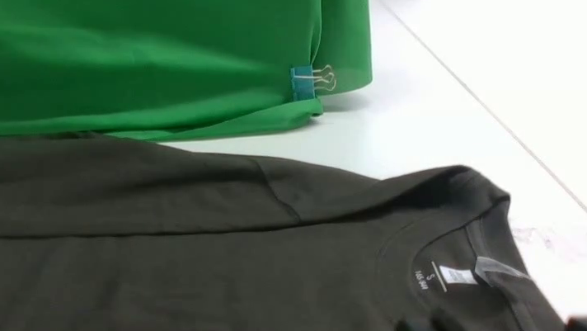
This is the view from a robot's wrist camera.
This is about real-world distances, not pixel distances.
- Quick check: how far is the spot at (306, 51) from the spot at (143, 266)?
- 11.0 in
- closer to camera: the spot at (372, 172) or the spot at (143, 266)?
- the spot at (143, 266)
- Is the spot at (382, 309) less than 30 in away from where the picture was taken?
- yes
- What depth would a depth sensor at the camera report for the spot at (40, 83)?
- 25.8 in
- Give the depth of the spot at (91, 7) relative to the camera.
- 25.1 in
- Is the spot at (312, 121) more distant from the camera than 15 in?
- yes
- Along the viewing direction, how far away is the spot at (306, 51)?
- 26.6 in
